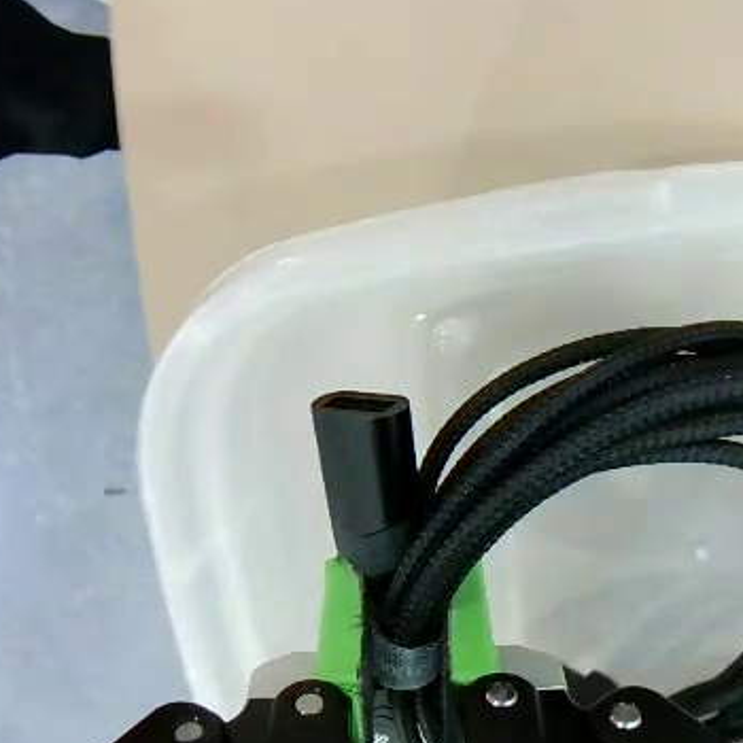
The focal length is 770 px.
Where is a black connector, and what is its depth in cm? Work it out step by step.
Pixel: (364, 429)
Edge pixels: (358, 393), (387, 571)
Size in pixels = sqrt((387 - 358)^2 + (571 - 393)^2) = 180 px
Actual size ≈ 3.2 cm
Distance from the camera = focal length * actual size / size in pixels = 770 * 3.2 / 180 = 13.7 cm
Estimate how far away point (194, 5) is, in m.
0.207
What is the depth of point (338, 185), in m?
0.218
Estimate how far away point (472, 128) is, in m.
0.206
